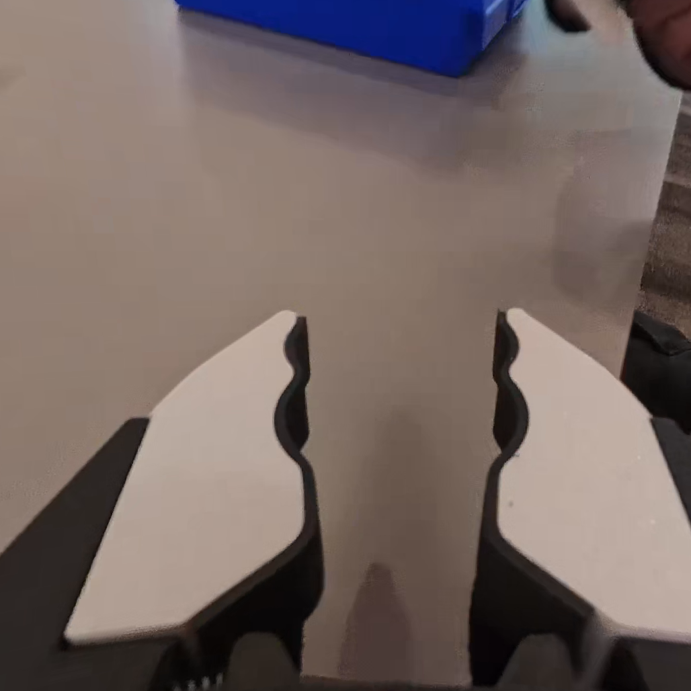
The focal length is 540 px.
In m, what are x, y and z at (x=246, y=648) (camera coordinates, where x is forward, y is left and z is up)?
(0.059, 0.010, -0.033)

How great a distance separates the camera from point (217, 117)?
1.256 feet

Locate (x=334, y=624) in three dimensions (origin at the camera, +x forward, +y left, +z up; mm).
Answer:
(179, 2, -93)

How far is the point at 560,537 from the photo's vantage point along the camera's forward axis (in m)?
0.068

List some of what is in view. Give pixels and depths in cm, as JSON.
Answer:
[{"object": "grey bench", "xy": [111, 199], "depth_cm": 32.8}]

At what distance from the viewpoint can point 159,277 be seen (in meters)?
0.286

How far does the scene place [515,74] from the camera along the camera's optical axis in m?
0.414

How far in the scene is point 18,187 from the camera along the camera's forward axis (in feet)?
1.110

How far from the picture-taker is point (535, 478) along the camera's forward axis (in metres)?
0.077

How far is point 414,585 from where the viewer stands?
18.5cm

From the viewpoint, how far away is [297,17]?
0.440 m
